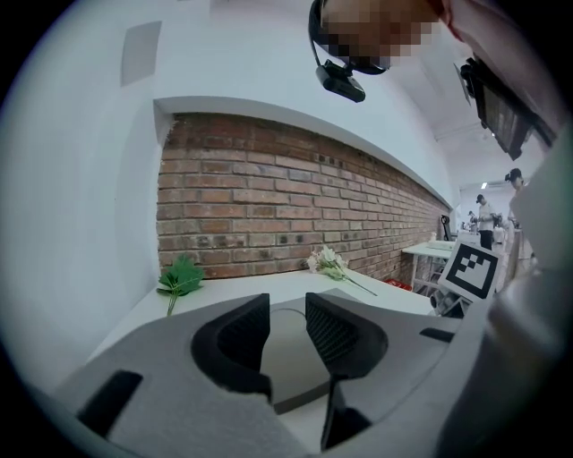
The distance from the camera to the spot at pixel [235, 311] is 7.0 centimetres.
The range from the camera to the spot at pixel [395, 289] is 35.8 centimetres.
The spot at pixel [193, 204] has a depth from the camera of 44.5 centimetres.
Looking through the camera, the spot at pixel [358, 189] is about 75.6 centimetres away.
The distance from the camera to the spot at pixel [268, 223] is 55.3 centimetres.
